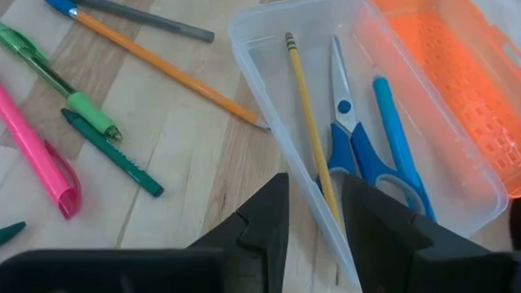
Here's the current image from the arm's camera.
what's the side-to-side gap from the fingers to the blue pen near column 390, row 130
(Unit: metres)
0.07 metres right.
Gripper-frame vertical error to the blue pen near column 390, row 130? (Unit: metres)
It's 0.03 metres down.
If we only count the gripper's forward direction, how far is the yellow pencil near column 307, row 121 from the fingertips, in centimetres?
Roughly 13 centimetres.
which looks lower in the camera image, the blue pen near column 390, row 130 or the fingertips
In the camera image, the fingertips appear lower than the blue pen near column 390, row 130.
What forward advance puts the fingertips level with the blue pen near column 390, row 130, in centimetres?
It's 14 centimetres.
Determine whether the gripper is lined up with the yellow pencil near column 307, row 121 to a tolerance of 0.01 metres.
No.
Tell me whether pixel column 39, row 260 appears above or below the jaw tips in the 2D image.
In the 2D image, pixel column 39, row 260 is below the jaw tips.
